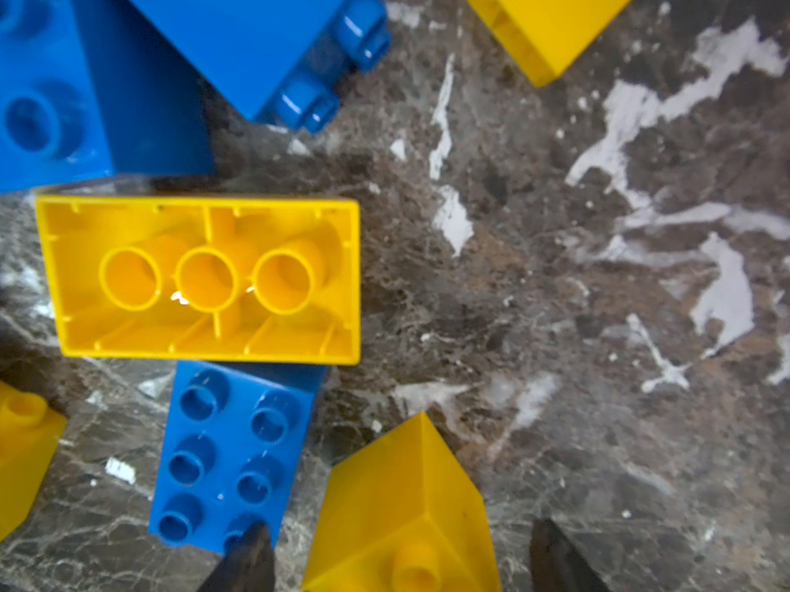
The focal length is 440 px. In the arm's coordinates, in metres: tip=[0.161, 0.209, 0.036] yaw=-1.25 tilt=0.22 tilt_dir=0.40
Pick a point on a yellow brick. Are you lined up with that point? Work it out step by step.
Yellow brick: pixel (404, 499)
Going straight down, the gripper lands at: (400, 546)
Offset right in the image ≈ 0.000 m
Offset up in the image ≈ 0.012 m
Image right, in the arm's axes = (cos(yaw), sin(yaw)) = (cos(-1.25), sin(-1.25)) = (0.315, -0.949)
Image up, in the arm's axes = (-sin(yaw), cos(yaw)) = (0.949, 0.315)
Move = offset right × image right + offset up × image up = 0.000 × (0.315, -0.949) + 0.012 × (0.949, 0.315) = (0.011, 0.004) m
New position = tip + move = (0.161, 0.209) + (0.011, 0.004) = (0.172, 0.213) m
Distance to move = √(0.011² + 0.004²) = 0.012 m
Lined up (within 0.02 m)? 0.012 < 0.02, so yes
